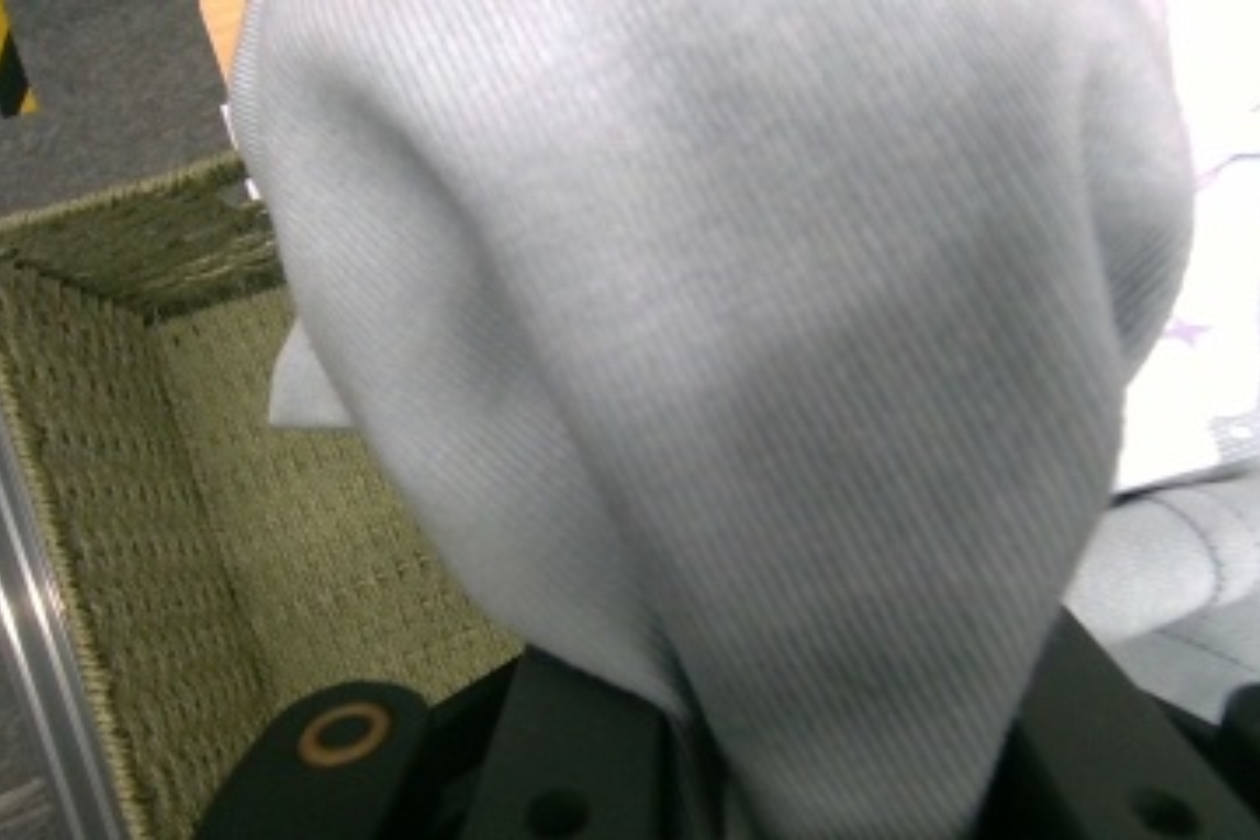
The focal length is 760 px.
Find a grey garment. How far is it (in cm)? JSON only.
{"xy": [733, 257], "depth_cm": 5.6}
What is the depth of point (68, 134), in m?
1.070
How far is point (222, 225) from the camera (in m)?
0.367
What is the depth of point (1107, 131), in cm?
5.6
